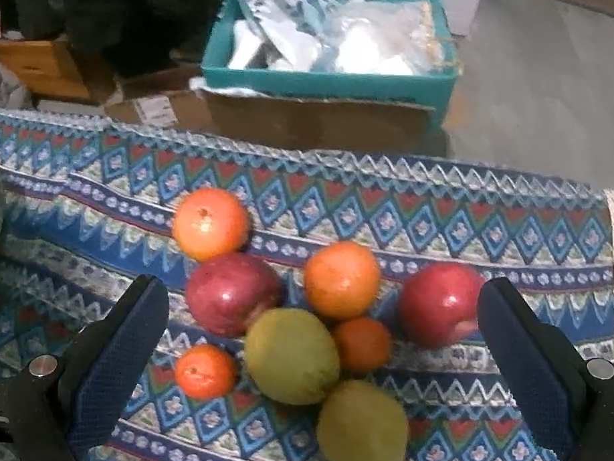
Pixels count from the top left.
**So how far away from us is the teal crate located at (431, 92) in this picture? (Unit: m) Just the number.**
0.54

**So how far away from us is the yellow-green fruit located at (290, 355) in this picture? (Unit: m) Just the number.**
0.26

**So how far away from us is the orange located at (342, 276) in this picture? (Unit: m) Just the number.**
0.31

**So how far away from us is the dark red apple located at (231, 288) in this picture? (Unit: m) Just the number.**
0.29

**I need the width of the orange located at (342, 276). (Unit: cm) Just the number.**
6

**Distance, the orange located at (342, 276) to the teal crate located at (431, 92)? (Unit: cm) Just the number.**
33

